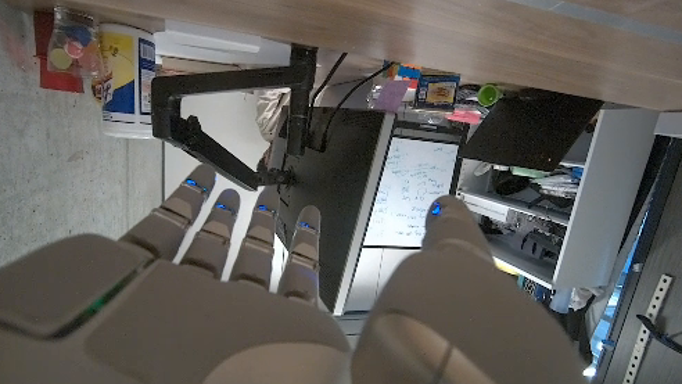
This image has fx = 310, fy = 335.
Looking at this photo, is the spot at (494, 211) farther from the camera than the spot at (106, 205)? Yes or no?
yes

Looking at this photo, is the spot at (578, 115) farther from the camera than the spot at (373, 21)? Yes or no?
yes

Looking at this photo, is the spot at (175, 104) farther from the camera than the spot at (478, 180)? Yes or no?
no

Is the spot at (544, 97) more distant from the camera than 0.7 m? Yes or no?
yes

need distance the spot at (106, 205) to the spot at (578, 115)
(Unit: metres) A rough figure will do. Digits only.
1.43

